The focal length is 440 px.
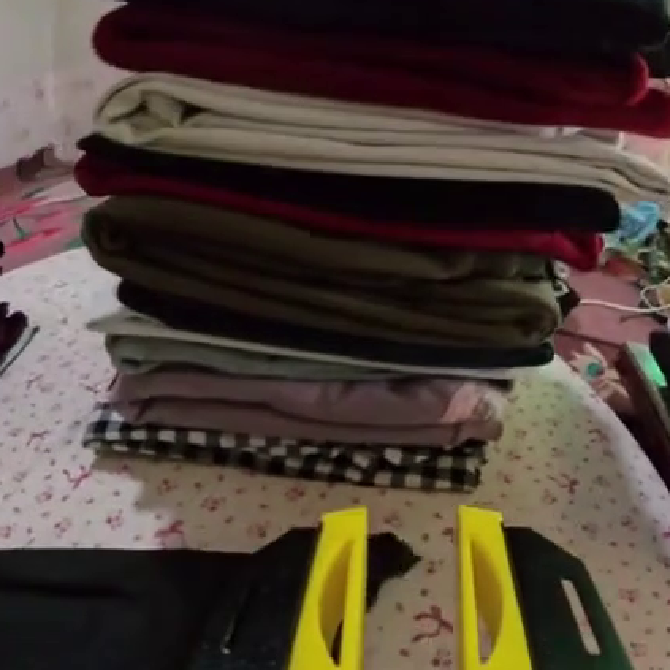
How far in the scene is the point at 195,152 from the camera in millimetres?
262

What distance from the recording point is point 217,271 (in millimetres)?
298

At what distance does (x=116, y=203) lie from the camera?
0.892 feet

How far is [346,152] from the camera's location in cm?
25.9

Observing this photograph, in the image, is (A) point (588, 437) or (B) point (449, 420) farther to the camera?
(A) point (588, 437)

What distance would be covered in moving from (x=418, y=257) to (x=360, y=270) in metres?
0.039

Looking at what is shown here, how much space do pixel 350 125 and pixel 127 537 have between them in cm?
33.5

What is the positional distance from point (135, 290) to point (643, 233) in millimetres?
1441

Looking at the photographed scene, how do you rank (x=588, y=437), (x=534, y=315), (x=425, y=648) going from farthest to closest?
(x=588, y=437)
(x=534, y=315)
(x=425, y=648)

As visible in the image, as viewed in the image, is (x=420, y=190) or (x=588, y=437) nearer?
(x=420, y=190)

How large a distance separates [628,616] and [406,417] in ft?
0.844

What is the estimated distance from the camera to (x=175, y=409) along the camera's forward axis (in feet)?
1.223

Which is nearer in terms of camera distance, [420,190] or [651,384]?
[420,190]

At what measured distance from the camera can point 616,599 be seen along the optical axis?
0.274 m

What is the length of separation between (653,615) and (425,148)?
0.398 meters

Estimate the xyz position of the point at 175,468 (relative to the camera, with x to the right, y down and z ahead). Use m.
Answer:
(-0.151, 0.113, 0.389)

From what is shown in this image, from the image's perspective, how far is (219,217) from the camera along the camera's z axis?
0.912ft

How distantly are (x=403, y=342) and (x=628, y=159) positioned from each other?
19.8cm

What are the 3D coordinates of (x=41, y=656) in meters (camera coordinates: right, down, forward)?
(-0.226, 0.199, 0.224)

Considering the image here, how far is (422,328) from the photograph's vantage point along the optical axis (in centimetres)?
31.4

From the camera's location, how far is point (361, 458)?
0.377 m

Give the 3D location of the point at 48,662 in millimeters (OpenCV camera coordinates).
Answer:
(-219, 202, 220)

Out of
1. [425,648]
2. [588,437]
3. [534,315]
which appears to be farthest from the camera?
[588,437]
